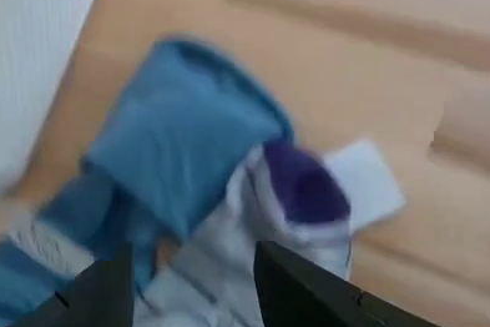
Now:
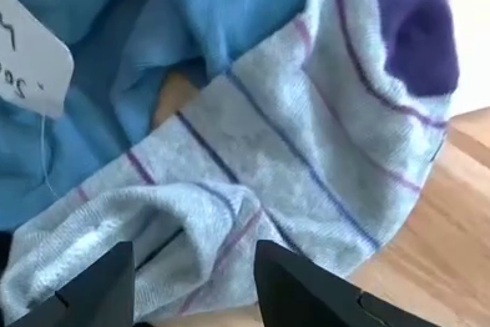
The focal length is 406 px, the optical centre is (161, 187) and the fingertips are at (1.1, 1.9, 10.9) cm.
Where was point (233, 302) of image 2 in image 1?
out of view
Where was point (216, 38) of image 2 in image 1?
[176, 220]
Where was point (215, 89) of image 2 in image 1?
[186, 250]
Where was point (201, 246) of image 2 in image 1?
out of view
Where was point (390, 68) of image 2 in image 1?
[290, 220]
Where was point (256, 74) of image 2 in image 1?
[207, 239]
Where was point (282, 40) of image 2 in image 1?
[216, 216]
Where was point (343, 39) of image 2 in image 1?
[257, 206]
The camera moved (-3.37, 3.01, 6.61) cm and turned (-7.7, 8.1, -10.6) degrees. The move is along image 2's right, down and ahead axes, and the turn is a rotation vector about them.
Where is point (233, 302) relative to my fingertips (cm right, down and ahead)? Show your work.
In image 1: out of view, so can't triangulate
Estimated depth ~ 12.7 cm
Right of the camera = (x - centre x) * depth / focal length = (233 - 161) * 12.7 / 406 = 2.3 cm
Down from the camera = (y - centre y) * depth / focal length = (302 - 187) * 12.7 / 406 = 3.6 cm
Offset = (right, down, depth) - fingertips = (2.3, 3.6, 12.7) - (1.1, 1.9, 10.9) = (1.2, 1.7, 1.8) cm
Between the fingers? no
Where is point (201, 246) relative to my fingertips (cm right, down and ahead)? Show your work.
In image 1: out of view, so can't triangulate
Estimated depth ~ 11.4 cm
Right of the camera = (x - centre x) * depth / focal length = (201 - 161) * 11.4 / 406 = 1.1 cm
Down from the camera = (y - centre y) * depth / focal length = (246 - 187) * 11.4 / 406 = 1.7 cm
Offset = (right, down, depth) - fingertips = (1.1, 1.7, 11.4) - (1.1, 1.9, 10.9) = (0.0, -0.2, 0.5) cm
Between the fingers? maybe
